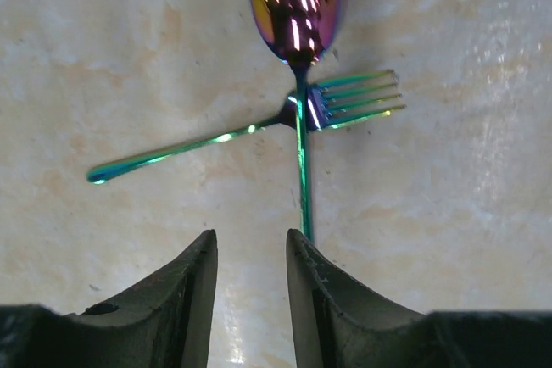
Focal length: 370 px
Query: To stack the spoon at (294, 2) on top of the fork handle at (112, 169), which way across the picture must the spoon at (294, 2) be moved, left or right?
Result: left
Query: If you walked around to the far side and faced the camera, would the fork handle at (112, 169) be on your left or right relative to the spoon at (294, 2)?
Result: right
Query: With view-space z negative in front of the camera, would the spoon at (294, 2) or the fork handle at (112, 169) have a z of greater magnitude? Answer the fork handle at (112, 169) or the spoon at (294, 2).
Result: the fork handle
